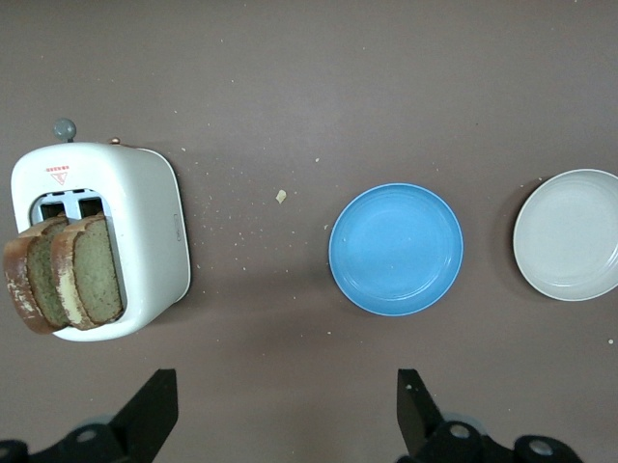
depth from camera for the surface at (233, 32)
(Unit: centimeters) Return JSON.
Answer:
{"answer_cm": 52.7}
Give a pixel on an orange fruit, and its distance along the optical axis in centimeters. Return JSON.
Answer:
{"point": null, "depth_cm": null}
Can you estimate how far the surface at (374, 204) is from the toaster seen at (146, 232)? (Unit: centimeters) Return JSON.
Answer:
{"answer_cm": 31.3}
